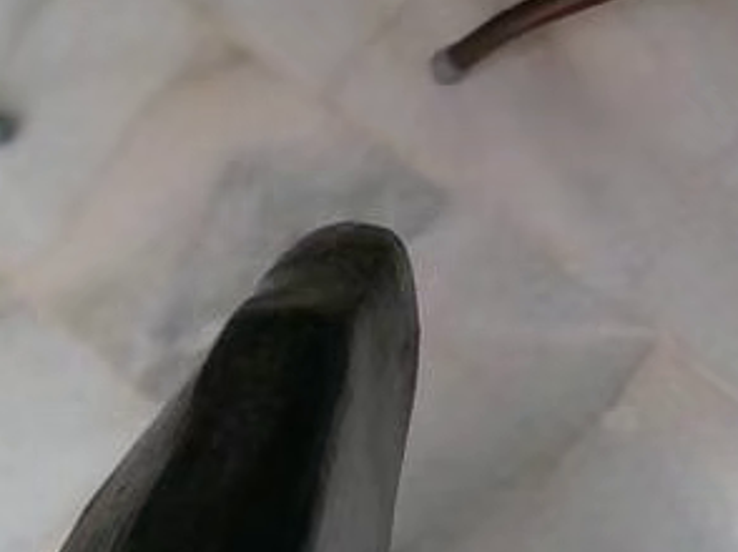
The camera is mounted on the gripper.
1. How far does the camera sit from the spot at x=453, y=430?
approx. 686 mm
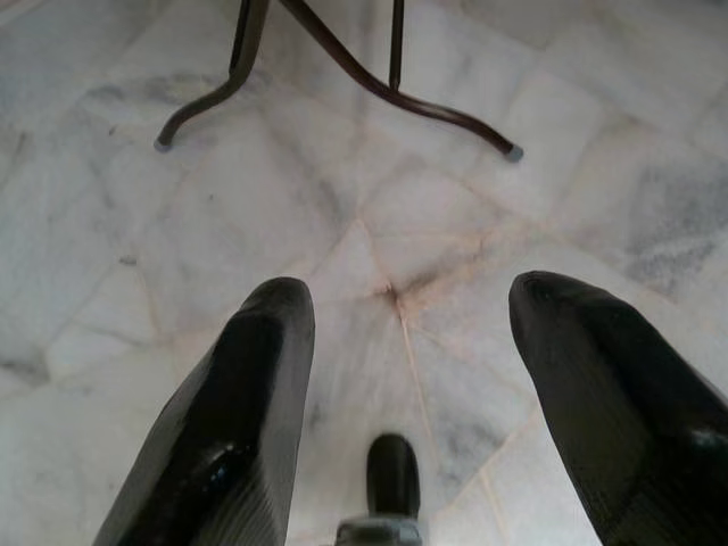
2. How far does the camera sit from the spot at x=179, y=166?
approx. 839 mm
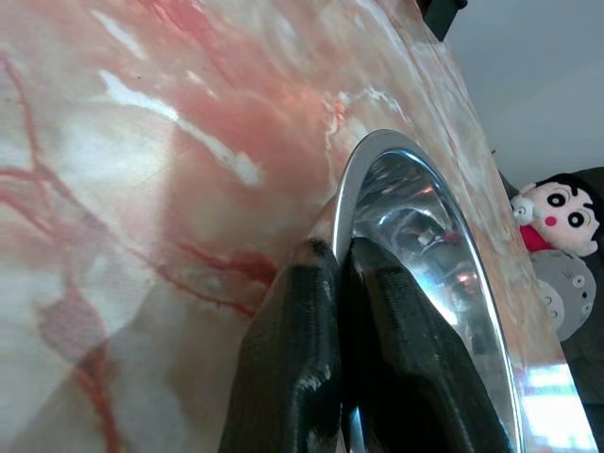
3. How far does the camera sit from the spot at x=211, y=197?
approx. 140 mm
